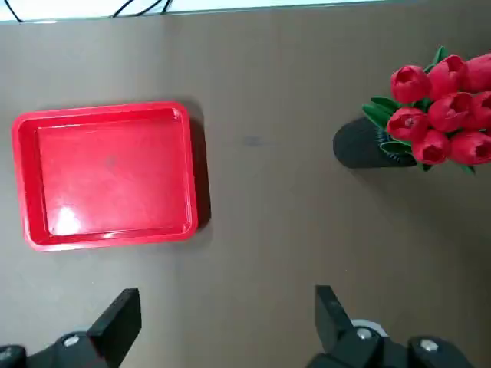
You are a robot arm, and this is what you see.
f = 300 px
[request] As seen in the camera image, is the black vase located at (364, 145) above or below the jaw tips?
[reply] Above
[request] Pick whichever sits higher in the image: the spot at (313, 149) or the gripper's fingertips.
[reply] The spot at (313, 149)
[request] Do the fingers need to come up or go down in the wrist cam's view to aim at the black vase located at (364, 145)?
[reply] Up
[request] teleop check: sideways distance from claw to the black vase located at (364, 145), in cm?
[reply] 18.9 centimeters to the right
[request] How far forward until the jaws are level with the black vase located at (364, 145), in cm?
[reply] About 31.1 centimeters
